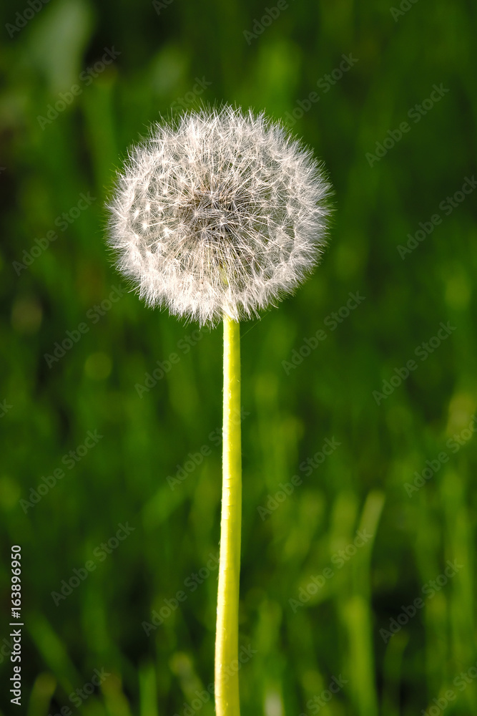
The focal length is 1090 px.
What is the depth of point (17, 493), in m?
0.32
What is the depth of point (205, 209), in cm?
21.5
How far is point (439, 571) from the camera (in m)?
0.29
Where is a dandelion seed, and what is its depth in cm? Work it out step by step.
Pixel: (219, 215)
Opposite edges: (118, 258), (322, 168)
Apparent size = sqrt((322 - 118)**2 + (258 - 168)**2) = 223 px
Actual size ~ 4.5 cm
Depth = focal length * actual size / apparent size = 1090 * 4.5 / 223 = 22.0 cm
